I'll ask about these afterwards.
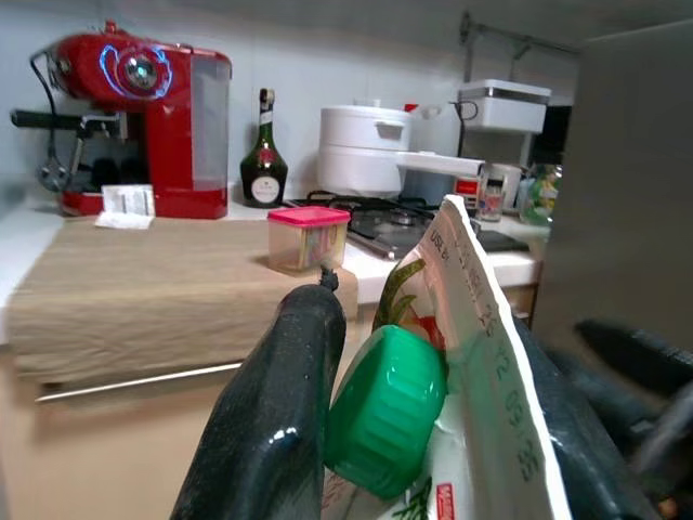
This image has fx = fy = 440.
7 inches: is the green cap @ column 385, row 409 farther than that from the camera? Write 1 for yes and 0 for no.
0
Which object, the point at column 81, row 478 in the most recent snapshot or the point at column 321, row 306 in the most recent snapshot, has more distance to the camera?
point at column 81, row 478 in the most recent snapshot
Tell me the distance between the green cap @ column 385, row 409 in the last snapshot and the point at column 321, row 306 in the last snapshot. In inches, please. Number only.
0.9
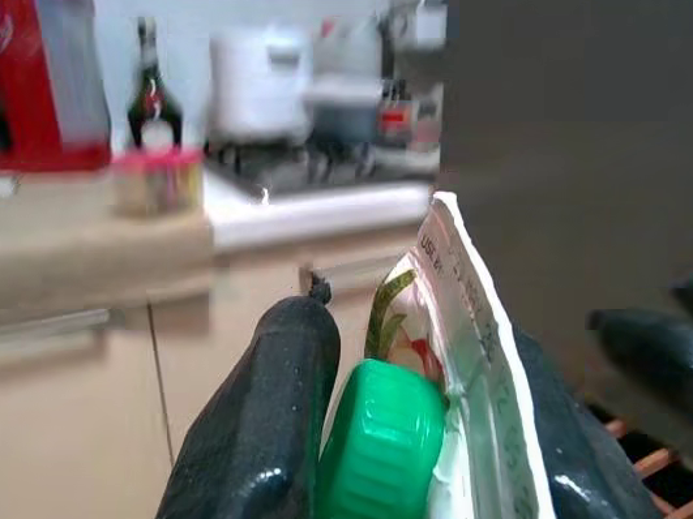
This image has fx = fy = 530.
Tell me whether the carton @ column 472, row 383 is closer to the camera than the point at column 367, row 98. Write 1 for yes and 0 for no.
1
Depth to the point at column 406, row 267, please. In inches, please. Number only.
4.5
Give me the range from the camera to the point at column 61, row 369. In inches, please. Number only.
22.4
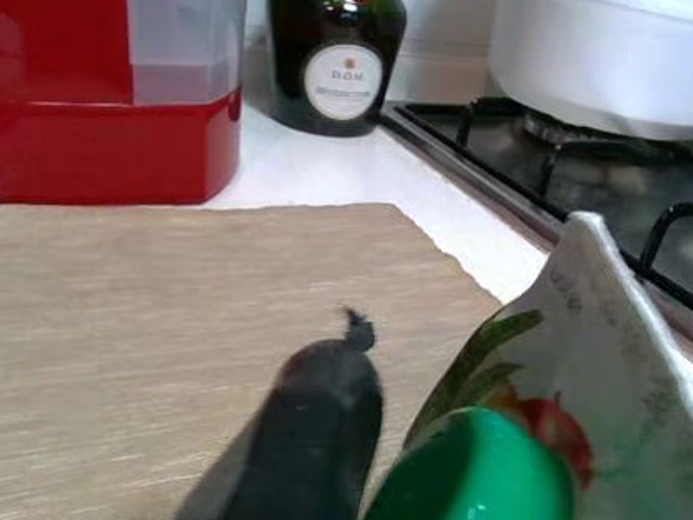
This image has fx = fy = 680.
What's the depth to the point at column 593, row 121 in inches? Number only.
17.6
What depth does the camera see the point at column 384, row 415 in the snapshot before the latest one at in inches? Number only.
3.3
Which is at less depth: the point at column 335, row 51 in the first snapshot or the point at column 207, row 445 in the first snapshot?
point at column 207, row 445 in the first snapshot
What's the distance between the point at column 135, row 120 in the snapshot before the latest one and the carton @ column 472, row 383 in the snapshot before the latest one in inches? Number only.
38.8
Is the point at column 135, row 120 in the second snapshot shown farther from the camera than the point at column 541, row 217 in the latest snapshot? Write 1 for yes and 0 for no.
1
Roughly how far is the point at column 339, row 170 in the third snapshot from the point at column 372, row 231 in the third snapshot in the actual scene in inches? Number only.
3.5
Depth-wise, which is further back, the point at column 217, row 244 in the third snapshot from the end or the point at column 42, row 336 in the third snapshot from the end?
point at column 217, row 244 in the third snapshot from the end
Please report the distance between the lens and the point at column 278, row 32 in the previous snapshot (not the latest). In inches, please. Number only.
35.0
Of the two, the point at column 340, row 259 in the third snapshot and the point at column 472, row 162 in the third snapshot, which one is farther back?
point at column 472, row 162 in the third snapshot
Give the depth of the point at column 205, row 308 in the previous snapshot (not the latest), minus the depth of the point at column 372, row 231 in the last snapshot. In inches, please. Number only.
10.3
